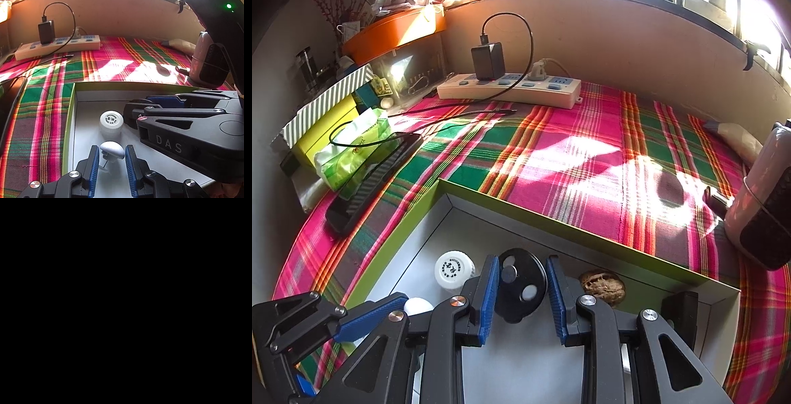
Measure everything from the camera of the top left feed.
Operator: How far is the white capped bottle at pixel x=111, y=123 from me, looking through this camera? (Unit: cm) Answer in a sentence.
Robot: The distance between the lens and the white capped bottle at pixel x=111, y=123 is 13.9 centimetres.
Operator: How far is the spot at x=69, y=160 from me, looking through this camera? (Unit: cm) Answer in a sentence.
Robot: The distance between the lens and the spot at x=69, y=160 is 10.3 centimetres.
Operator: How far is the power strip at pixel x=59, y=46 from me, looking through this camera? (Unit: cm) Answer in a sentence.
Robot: The distance between the lens and the power strip at pixel x=59, y=46 is 29.7 centimetres.
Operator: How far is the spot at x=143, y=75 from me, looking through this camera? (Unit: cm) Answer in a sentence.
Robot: The distance between the lens and the spot at x=143, y=75 is 26.3 centimetres.
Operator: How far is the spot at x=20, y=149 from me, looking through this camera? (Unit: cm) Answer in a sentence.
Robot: The distance between the lens and the spot at x=20, y=149 is 11.2 centimetres.
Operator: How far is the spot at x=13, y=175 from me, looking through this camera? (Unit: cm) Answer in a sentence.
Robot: The distance between the lens and the spot at x=13, y=175 is 8.8 centimetres.
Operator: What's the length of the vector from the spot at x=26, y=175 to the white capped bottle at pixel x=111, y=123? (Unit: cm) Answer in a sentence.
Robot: Between the spot at x=26, y=175 and the white capped bottle at pixel x=111, y=123, the distance is 11.4 centimetres.
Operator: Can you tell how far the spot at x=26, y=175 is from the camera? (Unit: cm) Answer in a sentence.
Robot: From the lens, the spot at x=26, y=175 is about 9.4 centimetres away.
